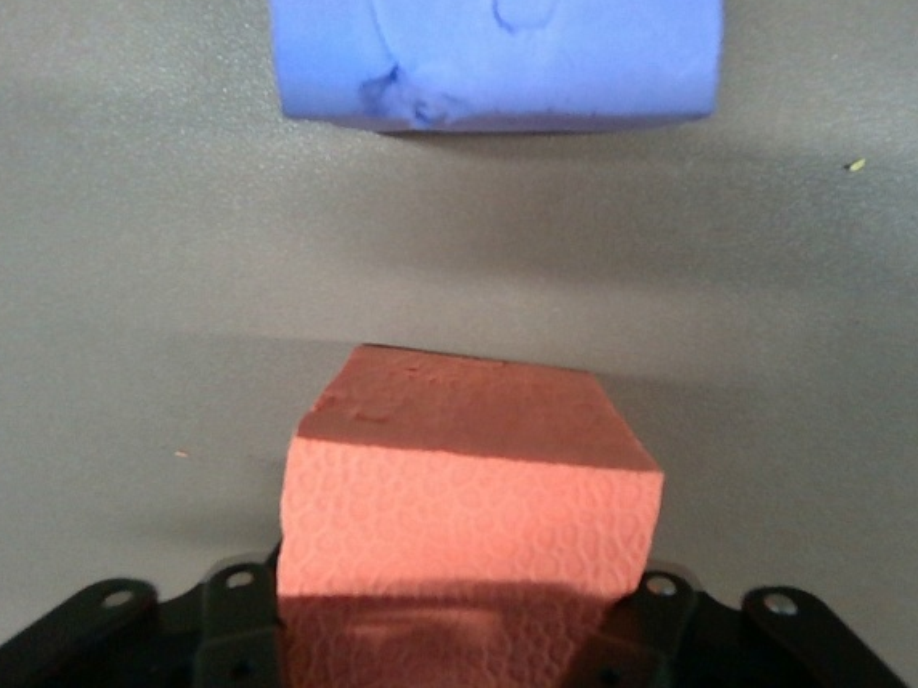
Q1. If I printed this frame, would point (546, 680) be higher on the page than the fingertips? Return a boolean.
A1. False.

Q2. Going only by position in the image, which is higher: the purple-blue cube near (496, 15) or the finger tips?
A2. In the image, the purple-blue cube near (496, 15) appears higher than the finger tips.

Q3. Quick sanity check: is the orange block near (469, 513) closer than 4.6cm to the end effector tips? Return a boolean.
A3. False

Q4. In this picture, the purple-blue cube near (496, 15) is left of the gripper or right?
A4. Right, judging by the image.

